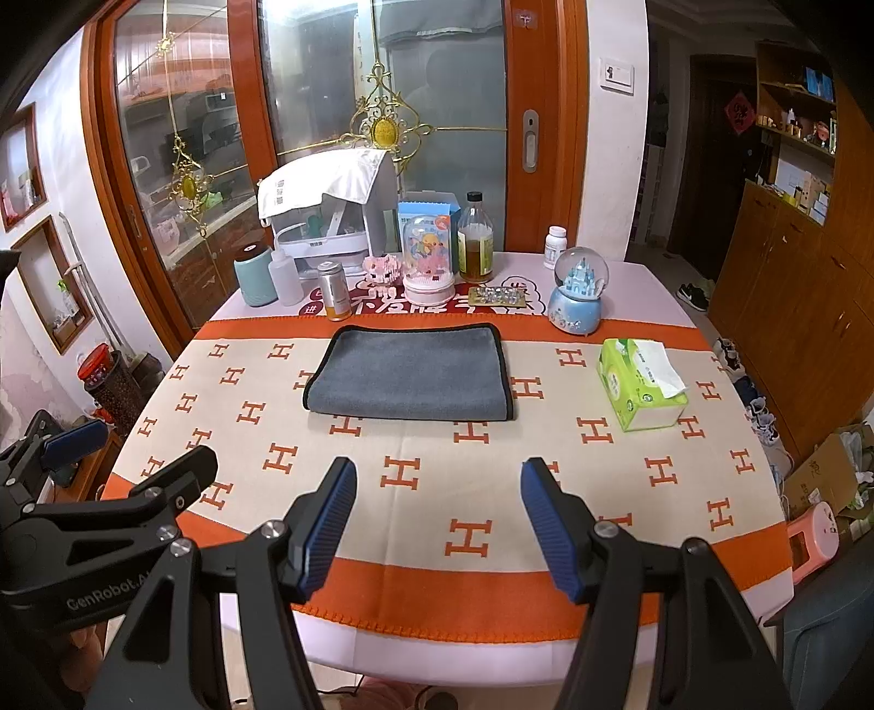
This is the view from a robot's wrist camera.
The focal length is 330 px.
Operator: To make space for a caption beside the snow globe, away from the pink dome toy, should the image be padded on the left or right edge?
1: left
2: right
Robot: 2
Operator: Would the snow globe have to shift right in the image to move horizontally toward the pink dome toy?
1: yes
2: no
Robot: 2
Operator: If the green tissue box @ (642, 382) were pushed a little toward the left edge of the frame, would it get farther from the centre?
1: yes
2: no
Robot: 2
